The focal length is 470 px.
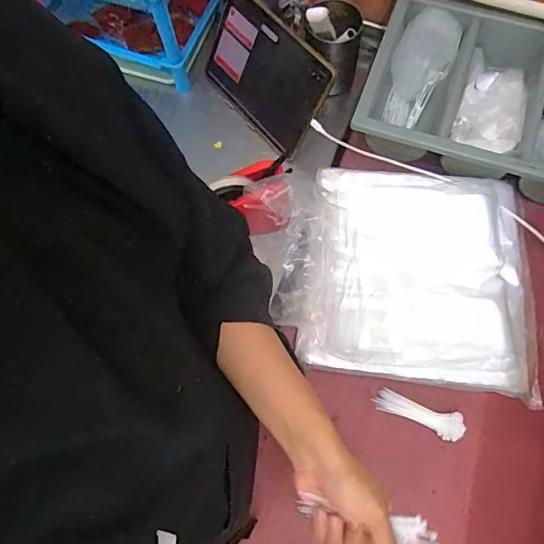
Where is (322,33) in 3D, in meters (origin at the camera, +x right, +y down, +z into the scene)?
(0.081, -0.381, 0.746)

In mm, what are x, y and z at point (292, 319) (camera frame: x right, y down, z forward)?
(27, 62, 612)

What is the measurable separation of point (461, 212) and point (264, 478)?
0.449m

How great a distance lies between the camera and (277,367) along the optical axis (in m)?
0.415

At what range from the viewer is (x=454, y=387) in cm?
61.3

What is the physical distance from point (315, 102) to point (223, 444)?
557 mm

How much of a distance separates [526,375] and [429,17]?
1.931 ft

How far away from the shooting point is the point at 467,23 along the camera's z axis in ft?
2.500

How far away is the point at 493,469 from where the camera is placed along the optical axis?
593 mm

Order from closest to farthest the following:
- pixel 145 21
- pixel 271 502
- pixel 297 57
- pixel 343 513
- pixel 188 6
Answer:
pixel 343 513 < pixel 271 502 < pixel 297 57 < pixel 145 21 < pixel 188 6

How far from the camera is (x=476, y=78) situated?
2.509 ft

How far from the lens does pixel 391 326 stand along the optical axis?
0.609 metres

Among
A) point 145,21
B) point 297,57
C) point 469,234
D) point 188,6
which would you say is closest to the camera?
point 469,234

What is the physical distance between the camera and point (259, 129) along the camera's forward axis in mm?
828

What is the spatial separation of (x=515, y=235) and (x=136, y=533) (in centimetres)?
64.0

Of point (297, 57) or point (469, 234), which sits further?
point (297, 57)

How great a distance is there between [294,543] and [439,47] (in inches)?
31.01

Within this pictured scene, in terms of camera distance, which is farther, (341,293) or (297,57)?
(297,57)

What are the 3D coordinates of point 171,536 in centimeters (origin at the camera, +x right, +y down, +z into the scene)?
(-6.4, 16.8, 29.5)

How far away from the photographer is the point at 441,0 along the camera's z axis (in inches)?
30.04

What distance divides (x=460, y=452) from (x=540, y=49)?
2.059 ft

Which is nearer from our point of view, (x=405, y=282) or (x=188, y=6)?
(x=405, y=282)

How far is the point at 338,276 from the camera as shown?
661 mm
